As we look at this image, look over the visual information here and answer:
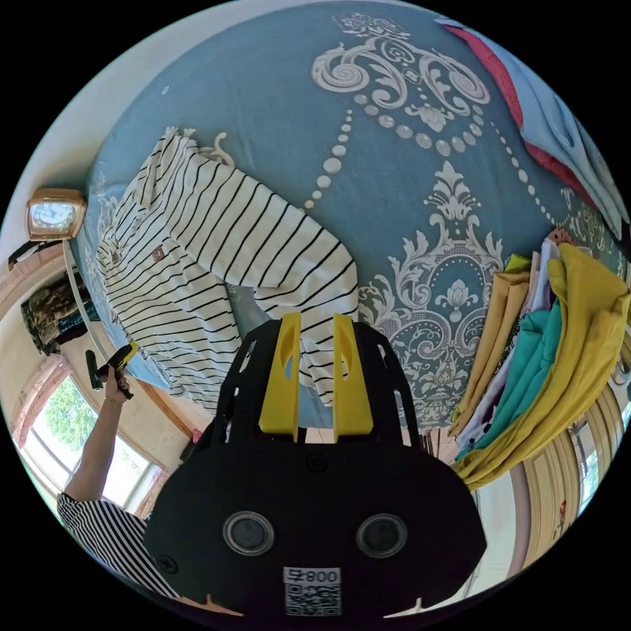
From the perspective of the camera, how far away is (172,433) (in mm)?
2600

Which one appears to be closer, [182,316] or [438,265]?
[438,265]

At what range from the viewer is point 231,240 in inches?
8.52

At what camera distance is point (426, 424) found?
0.311 meters

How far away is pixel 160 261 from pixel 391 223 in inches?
15.26

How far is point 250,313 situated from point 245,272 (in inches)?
2.68

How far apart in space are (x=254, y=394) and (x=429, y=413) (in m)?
0.370

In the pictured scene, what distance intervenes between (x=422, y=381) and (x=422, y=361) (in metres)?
0.045

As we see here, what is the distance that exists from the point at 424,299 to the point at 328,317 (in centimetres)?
12.4

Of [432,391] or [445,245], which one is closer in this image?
[445,245]

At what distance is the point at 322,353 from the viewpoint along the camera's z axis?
266 millimetres

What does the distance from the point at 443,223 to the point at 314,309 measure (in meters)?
0.186

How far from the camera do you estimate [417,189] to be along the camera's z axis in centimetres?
14.4

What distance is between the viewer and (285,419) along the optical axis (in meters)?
0.062

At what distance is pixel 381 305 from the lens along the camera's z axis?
0.220m

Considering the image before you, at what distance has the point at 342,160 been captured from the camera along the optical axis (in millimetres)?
148

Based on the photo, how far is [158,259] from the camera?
0.264 meters

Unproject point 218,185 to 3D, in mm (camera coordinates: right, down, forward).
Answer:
(-126, -182, 184)

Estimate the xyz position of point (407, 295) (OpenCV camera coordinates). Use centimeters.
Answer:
(11.5, -3.3, 20.4)

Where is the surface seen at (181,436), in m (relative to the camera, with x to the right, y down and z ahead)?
(-2.770, 2.407, 2.812)

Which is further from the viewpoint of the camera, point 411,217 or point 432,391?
point 432,391
